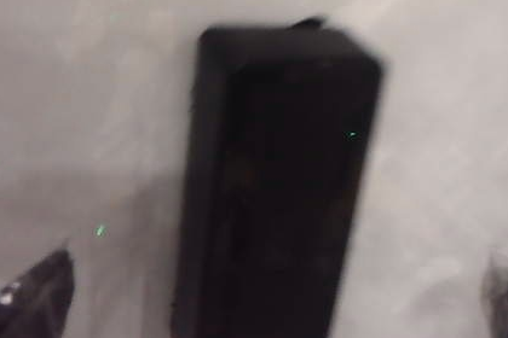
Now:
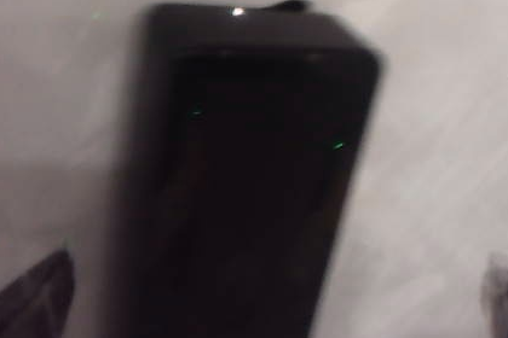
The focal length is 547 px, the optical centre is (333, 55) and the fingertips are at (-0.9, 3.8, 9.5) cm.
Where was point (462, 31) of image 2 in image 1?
[471, 20]
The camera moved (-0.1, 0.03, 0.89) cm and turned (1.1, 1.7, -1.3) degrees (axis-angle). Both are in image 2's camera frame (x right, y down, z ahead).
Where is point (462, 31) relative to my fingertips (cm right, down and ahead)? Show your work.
In image 1: (471, 20)
Lens distortion: small
With the camera's turn undone = (471, 20) rotated by (-1.1, -1.7, 1.3) degrees = (454, 34)
Parallax in x = 454 − 462 = -8 px, too small to triangulate
Depth ≈ 16.6 cm
Right of the camera = (x − centre x) × depth ÷ focal length = (462 − 333) × 16.6 ÷ 547 = 3.9 cm
Down from the camera = (y − centre y) × depth ÷ focal length = (31 − 55) × 16.6 ÷ 547 = -0.7 cm
Offset = (right, down, depth) − fingertips = (3.9, -0.7, 16.6) − (-0.9, 3.8, 9.5) = (4.8, -4.5, 7.1) cm
Between the fingers? no
